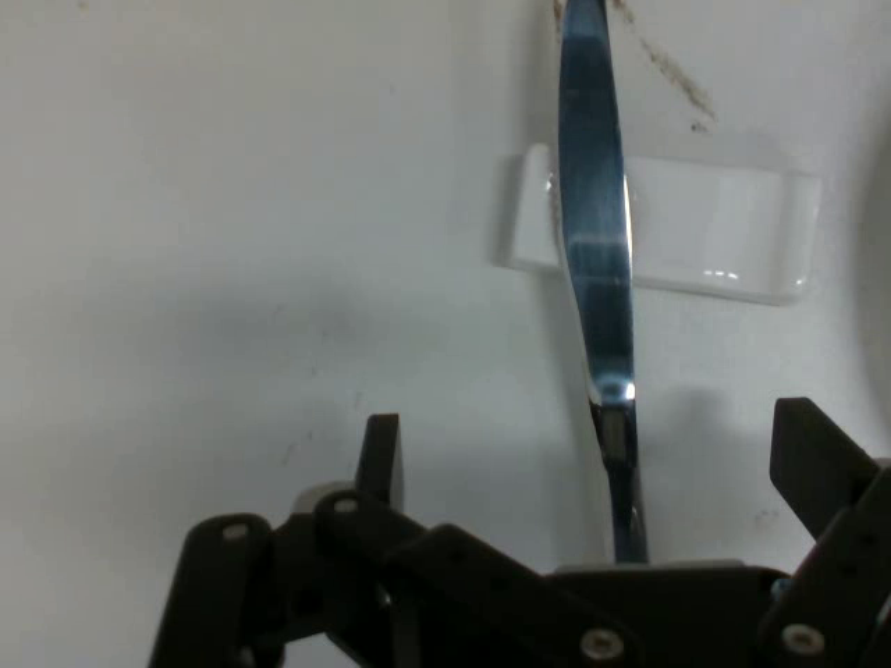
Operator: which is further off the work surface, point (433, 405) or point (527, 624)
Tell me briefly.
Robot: Of point (433, 405) and point (527, 624), point (527, 624) is higher.
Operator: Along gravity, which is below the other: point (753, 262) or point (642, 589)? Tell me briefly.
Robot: Of point (753, 262) and point (642, 589), point (753, 262) is lower.
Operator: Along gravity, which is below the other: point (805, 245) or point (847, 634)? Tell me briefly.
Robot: Of point (805, 245) and point (847, 634), point (805, 245) is lower.
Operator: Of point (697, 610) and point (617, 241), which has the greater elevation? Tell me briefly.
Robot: The one that's higher is point (697, 610).
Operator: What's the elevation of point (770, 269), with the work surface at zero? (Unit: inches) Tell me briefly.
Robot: Point (770, 269) is 0.6 inches above the work surface.
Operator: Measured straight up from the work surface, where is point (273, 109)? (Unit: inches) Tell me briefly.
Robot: Relative to the work surface, the height of point (273, 109) is 0.0 inches.
